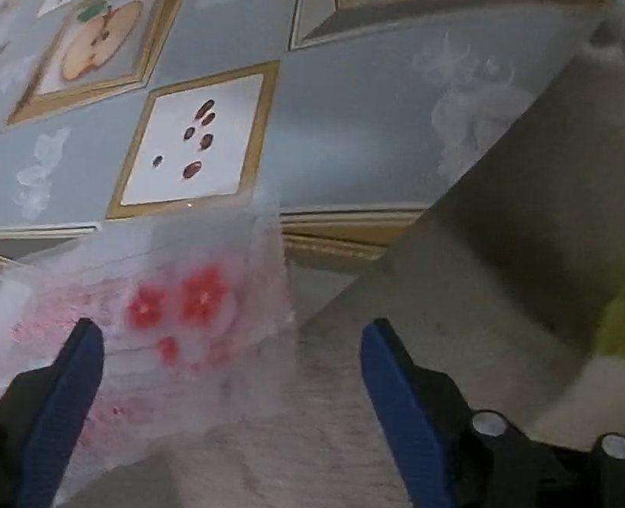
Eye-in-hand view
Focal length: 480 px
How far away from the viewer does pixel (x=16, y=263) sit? 181 mm.
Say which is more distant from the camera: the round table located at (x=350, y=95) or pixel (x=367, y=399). The round table located at (x=350, y=95).
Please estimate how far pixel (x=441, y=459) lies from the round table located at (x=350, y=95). 118 mm.
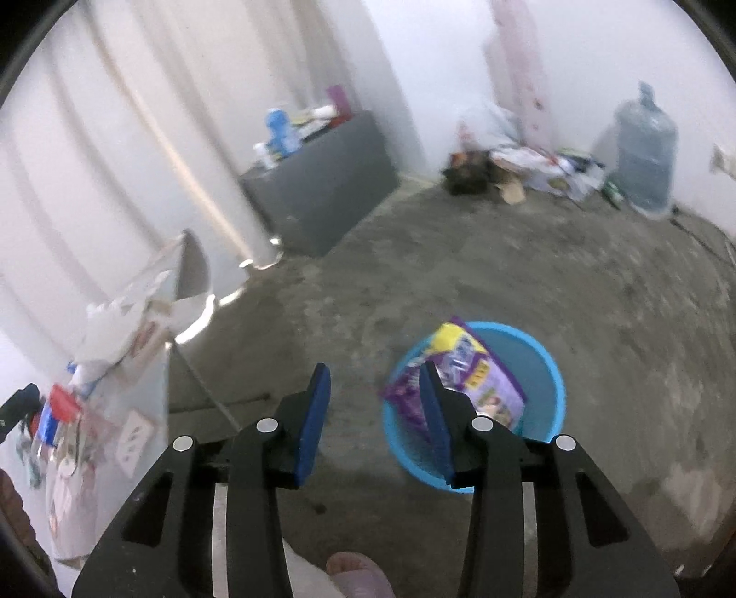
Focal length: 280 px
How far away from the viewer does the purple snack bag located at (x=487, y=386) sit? 371 mm.
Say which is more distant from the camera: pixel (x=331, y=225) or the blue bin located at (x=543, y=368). Pixel (x=331, y=225).
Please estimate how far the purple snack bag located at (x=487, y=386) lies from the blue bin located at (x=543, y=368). 87 mm.
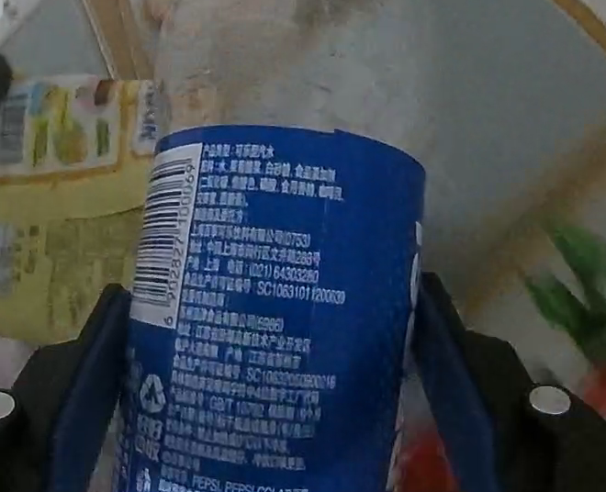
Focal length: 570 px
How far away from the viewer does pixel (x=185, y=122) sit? 105 mm.
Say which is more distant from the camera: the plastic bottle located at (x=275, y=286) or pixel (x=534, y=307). Pixel (x=534, y=307).
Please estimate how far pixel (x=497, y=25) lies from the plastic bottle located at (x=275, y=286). 116 mm.
